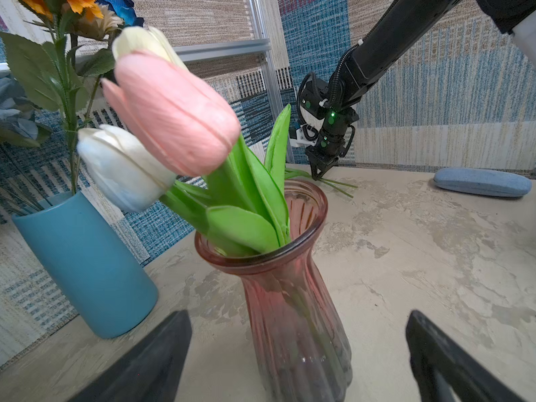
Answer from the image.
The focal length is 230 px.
> Suppose the blue vase stays put and the pink tulip at pixel column 184, row 122 is blown toward it. Would the pink tulip at pixel column 184, row 122 drift to the right in the photo?
No
> Counting the blue vase and the pink tulip at pixel column 184, row 122, how many lie further right in the image than the pink tulip at pixel column 184, row 122: none or one?
None
> Suppose you skip the pink tulip at pixel column 184, row 122 except when it is nearer the camera than the blue vase. Do you skip the pink tulip at pixel column 184, row 122?
No
> Assuming the blue vase and the white tulip at pixel column 132, row 179 were identical in real size, which would cover fewer pixels, the blue vase or the white tulip at pixel column 132, row 179?
The blue vase
